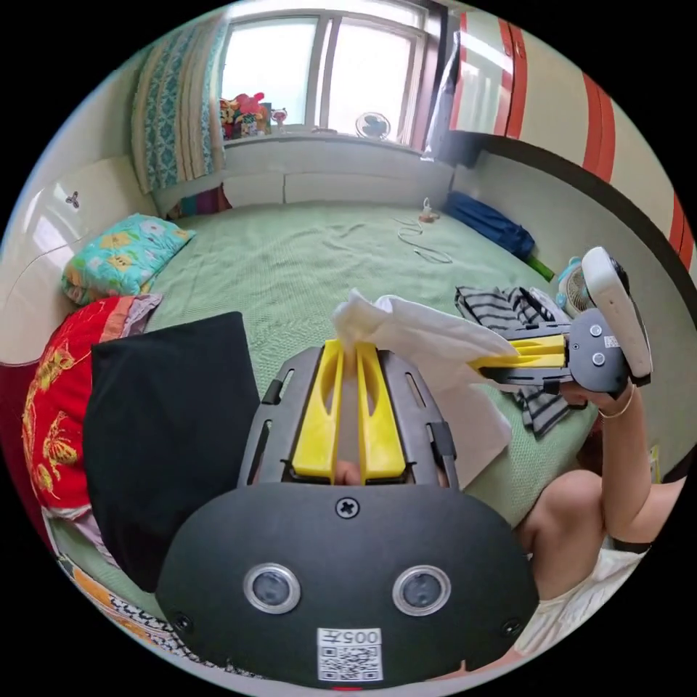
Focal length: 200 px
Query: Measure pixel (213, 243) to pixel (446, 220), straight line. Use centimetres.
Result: 161.6 centimetres.
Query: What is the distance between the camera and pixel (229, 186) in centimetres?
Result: 98.6 centimetres.
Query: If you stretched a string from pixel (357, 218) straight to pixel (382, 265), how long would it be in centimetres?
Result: 61.3 centimetres.
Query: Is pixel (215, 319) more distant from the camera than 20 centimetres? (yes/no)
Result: Yes.
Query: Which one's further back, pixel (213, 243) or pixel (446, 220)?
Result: Pixel (446, 220).
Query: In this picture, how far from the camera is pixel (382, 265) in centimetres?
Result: 67.9 centimetres.
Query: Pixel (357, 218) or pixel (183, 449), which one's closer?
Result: Pixel (183, 449).
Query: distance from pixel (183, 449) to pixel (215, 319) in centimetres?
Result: 25.2 centimetres.
